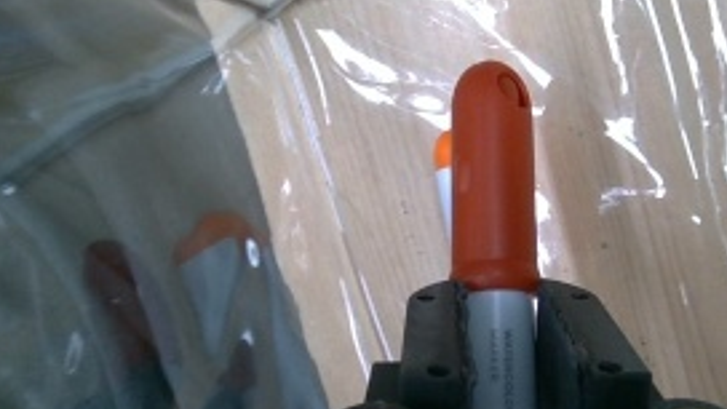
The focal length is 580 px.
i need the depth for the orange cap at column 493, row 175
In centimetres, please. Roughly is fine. about 12 centimetres
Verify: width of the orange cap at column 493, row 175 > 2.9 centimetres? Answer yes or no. no
